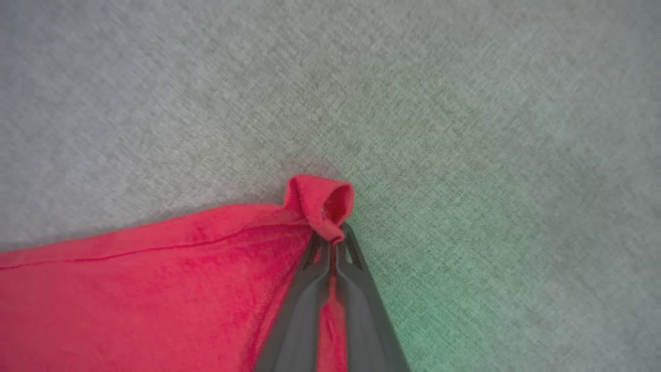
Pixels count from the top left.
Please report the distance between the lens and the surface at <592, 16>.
Depth: 100 mm.
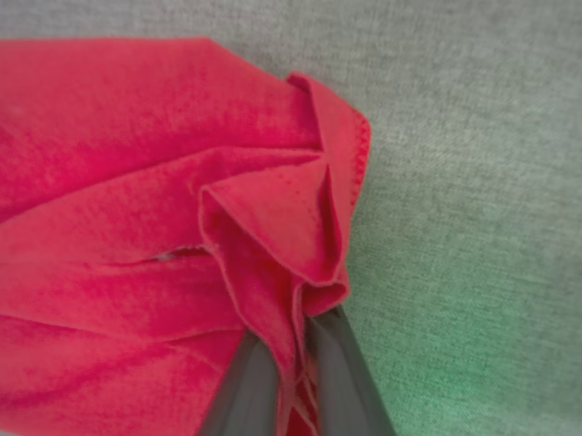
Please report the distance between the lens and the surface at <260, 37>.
Depth: 85 mm.
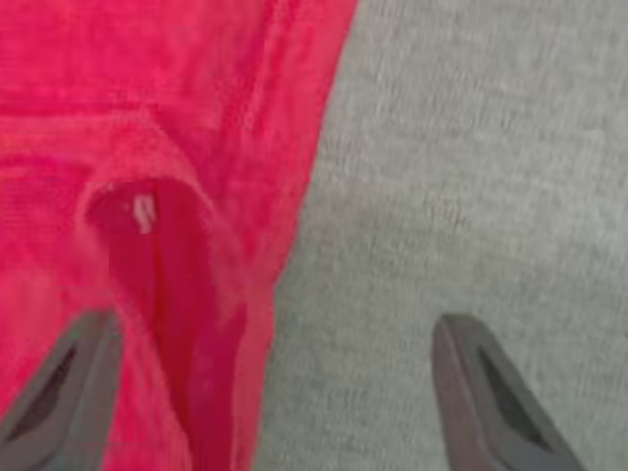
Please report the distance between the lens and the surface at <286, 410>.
Depth: 163 mm.
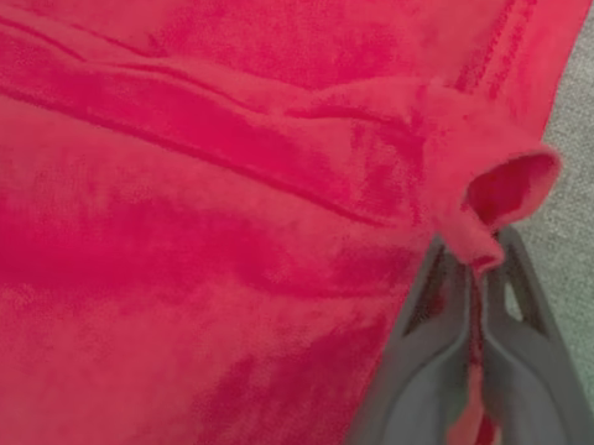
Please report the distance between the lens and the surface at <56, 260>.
Depth: 124 mm.
